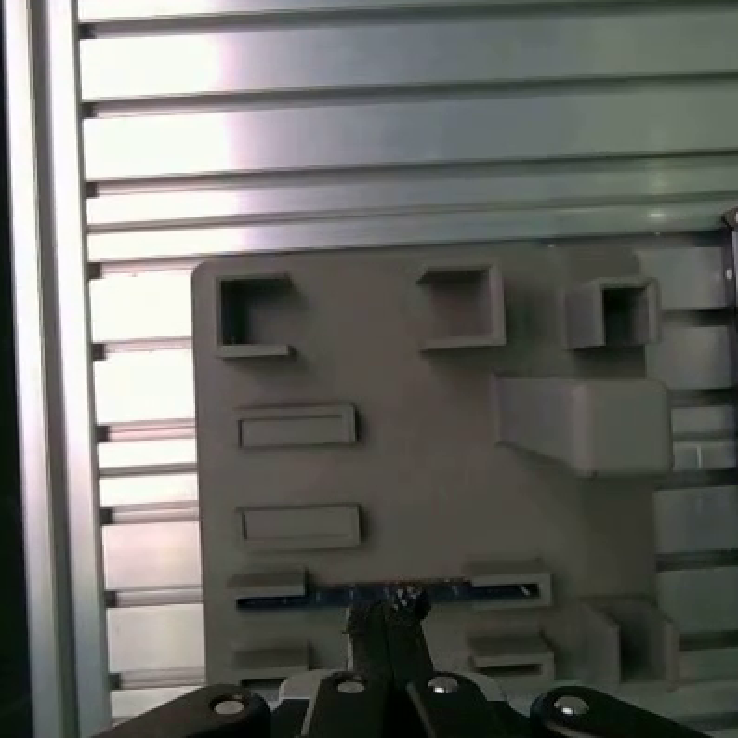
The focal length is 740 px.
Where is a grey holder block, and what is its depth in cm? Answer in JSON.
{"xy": [605, 428], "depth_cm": 21.5}
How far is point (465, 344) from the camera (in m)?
0.316
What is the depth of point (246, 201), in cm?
36.3
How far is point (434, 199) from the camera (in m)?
0.364
